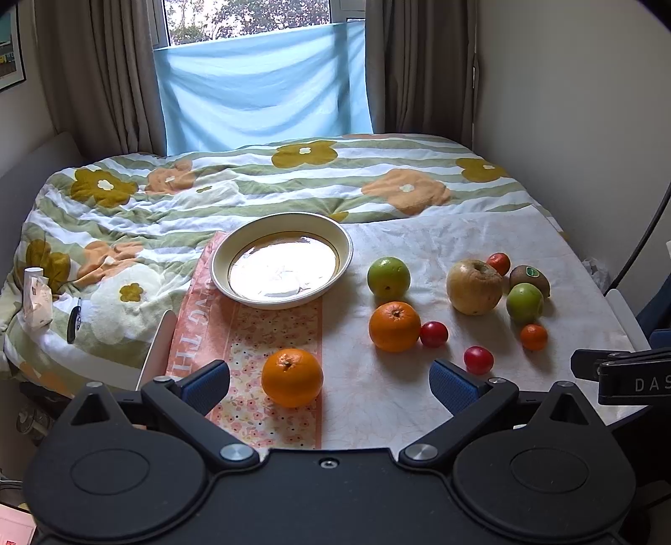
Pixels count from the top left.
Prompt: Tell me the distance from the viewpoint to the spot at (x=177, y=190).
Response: It's 109.9 cm away.

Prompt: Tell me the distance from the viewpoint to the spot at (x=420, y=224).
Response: It's 51.5 cm away.

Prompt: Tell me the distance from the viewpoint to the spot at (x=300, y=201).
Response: It's 95.0 cm away.

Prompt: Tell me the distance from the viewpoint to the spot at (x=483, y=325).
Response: It's 35.8 cm away.

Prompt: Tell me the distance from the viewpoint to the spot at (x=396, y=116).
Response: It's 144.5 cm away.

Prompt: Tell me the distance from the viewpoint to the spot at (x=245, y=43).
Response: It's 116.5 cm away.

